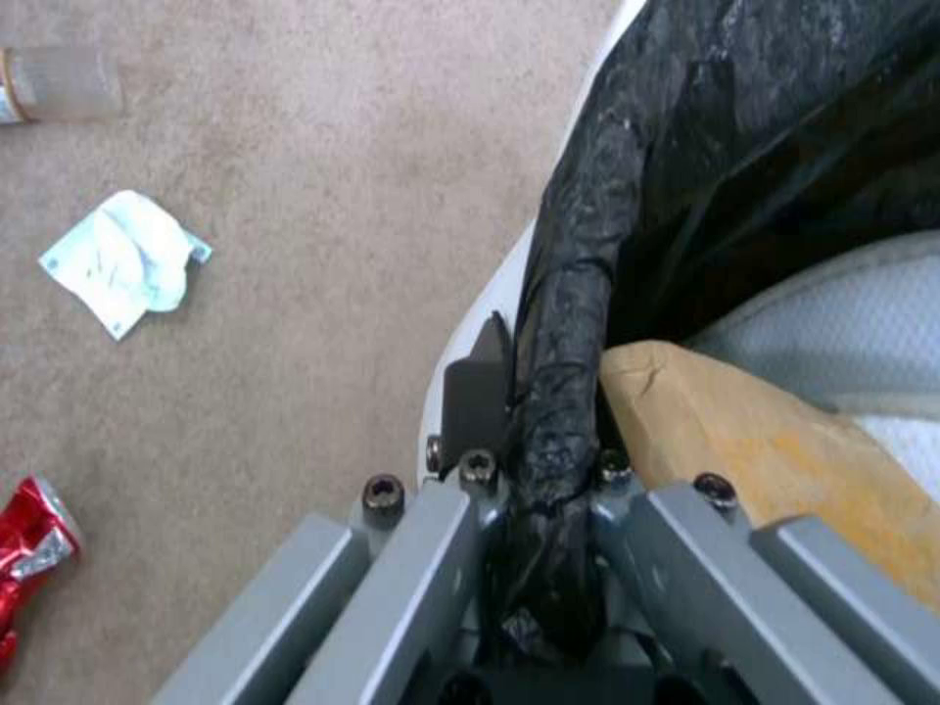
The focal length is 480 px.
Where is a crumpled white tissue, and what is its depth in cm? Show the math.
Pixel: (128, 258)
Opposite edges: (84, 217), (177, 307)
Apparent size = √((177 − 84)² + (307 − 217)²) = 129 px
Actual size ≈ 11.0 cm
Depth = focal length × actual size ÷ apparent size = 480 × 11.0 ÷ 129 = 40.9 cm
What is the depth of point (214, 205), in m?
0.488
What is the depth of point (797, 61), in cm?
11.7
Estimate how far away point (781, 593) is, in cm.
6.7
